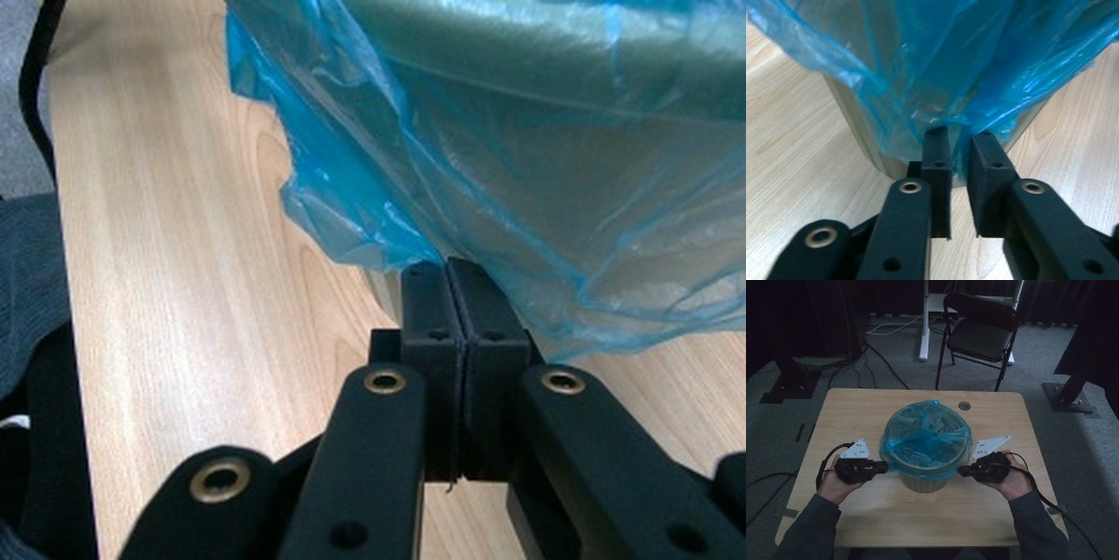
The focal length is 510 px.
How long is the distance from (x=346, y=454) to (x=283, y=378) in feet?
0.64

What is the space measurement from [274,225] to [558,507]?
0.800ft

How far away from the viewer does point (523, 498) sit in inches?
2.83

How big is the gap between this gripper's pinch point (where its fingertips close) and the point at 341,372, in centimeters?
14.1

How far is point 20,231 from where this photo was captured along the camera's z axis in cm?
31.7

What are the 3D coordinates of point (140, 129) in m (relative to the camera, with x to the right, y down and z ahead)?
(-0.148, -0.096, 0.327)

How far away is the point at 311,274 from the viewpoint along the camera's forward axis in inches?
10.68

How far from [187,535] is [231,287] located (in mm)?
228

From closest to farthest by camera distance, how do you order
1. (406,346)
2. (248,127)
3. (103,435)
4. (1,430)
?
(406,346) → (103,435) → (1,430) → (248,127)

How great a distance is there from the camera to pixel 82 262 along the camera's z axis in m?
0.28

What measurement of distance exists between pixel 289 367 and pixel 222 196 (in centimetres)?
11.4

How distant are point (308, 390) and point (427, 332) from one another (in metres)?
0.17

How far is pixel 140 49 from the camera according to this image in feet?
1.19

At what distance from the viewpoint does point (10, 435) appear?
0.882 feet

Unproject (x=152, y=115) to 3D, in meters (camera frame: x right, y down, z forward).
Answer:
(-0.142, -0.107, 0.332)

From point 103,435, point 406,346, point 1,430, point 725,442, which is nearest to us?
point 406,346

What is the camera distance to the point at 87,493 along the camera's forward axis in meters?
0.25

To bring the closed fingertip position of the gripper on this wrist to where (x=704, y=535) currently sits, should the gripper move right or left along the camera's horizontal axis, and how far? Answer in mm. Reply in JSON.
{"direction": "right", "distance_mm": 17}

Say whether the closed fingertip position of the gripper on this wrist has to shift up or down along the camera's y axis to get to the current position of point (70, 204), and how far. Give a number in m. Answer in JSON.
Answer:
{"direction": "up", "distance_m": 0.053}

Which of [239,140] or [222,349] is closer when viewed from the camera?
[222,349]

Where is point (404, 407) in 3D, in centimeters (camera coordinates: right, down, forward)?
(0.4, 1.7, 6.7)

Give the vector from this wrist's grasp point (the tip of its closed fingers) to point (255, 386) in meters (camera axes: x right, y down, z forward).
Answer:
(-0.070, 0.043, 0.134)

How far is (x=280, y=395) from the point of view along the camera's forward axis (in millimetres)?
243

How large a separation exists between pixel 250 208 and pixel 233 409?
0.376 feet

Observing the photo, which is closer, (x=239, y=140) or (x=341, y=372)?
(x=341, y=372)

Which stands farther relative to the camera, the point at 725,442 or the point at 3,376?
the point at 3,376

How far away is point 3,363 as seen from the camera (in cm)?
27.9
